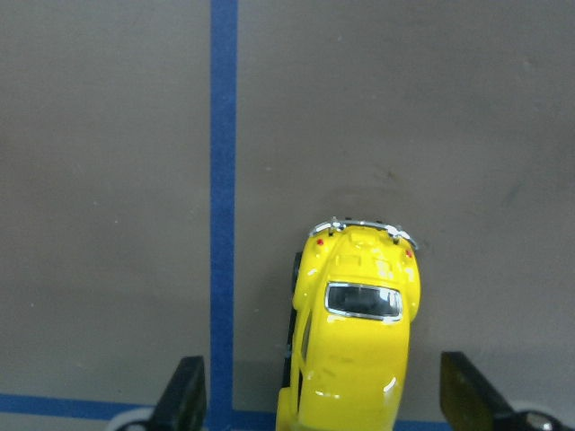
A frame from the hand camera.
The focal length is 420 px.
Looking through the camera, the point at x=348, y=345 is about 14.0 cm away.
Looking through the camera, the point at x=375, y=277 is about 14.4 cm away.
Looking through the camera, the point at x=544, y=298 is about 17.3 cm away.
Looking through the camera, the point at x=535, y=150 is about 16.1 cm away.
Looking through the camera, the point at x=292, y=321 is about 17.5 cm away.
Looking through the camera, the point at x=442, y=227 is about 16.9 cm away.
